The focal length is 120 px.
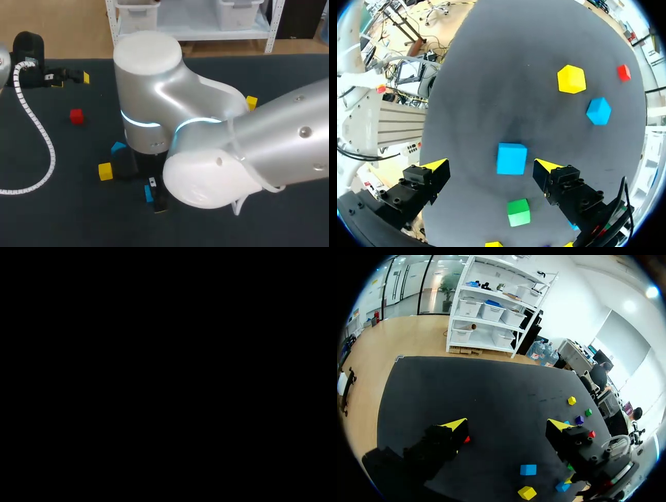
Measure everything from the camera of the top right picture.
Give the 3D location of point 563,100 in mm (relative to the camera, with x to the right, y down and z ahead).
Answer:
(88, -32, 145)

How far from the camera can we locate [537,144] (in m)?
0.146

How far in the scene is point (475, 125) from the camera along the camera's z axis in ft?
0.472

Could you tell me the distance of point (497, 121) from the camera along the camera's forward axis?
0.473ft

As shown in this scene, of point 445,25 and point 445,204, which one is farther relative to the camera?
point 445,25

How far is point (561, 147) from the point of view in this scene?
0.146 m

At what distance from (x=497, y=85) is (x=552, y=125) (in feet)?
0.294

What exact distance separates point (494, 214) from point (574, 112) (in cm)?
19.8

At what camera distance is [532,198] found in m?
0.146

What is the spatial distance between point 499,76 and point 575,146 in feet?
0.482

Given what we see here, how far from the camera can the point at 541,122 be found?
0.145m

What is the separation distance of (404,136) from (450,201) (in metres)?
0.411

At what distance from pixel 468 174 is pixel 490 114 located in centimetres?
8.7

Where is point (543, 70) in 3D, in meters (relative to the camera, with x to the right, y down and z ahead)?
(0.059, -0.074, 0.144)

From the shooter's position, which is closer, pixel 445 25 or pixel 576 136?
pixel 576 136

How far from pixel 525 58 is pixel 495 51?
1.74 inches

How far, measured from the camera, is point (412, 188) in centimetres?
4.9

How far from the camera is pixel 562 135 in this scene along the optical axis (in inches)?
5.75

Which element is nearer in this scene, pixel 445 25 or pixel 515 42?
pixel 515 42

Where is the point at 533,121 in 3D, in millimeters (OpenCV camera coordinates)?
(41, -3, 145)

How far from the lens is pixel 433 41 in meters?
0.895
